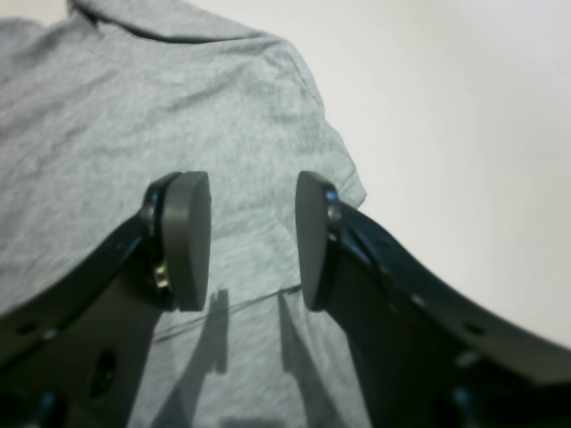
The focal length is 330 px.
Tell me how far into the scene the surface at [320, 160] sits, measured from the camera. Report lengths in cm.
approx. 25.8 cm
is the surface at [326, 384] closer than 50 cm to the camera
yes
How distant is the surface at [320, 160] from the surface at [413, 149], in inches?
approx. 3.1 in
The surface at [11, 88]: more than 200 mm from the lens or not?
yes
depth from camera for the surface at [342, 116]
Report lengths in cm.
approx. 27.5 cm
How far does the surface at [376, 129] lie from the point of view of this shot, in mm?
approx. 273 mm
